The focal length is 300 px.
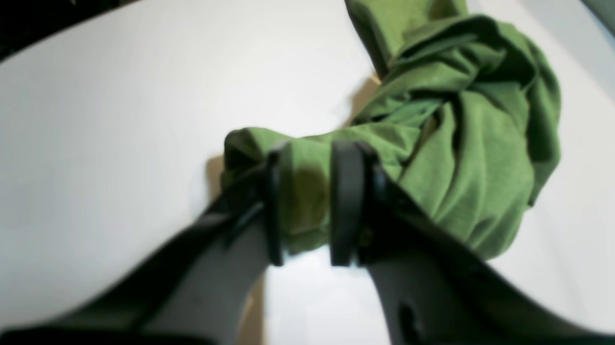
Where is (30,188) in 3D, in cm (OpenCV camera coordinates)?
(-14.2, 0.8, 15.4)

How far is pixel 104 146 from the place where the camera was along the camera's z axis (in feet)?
0.55

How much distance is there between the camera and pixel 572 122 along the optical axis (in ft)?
0.88

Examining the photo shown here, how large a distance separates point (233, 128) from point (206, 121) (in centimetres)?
1.7

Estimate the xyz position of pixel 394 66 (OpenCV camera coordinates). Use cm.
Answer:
(5.4, -6.5, 18.3)

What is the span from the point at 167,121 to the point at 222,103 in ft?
0.11

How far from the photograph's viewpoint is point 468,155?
0.449ft

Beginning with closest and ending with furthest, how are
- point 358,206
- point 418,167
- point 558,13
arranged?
point 358,206 < point 418,167 < point 558,13

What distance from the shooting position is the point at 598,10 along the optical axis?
0.33 m

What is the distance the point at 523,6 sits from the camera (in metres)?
0.30

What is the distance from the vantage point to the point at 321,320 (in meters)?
0.17

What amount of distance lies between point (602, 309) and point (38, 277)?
36.1cm

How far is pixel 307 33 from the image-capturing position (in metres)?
0.23

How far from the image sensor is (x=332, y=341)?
0.16 metres

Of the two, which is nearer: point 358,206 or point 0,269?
point 358,206

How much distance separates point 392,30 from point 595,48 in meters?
0.27

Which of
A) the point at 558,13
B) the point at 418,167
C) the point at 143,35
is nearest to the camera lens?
the point at 418,167

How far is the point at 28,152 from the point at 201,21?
0.425ft

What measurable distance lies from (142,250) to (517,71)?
22.0 centimetres

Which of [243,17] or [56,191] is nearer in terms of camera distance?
[56,191]

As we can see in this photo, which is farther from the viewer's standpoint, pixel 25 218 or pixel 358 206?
pixel 25 218

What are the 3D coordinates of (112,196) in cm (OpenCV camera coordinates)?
(-10.5, 1.3, 16.2)

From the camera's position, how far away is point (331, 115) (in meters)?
0.21
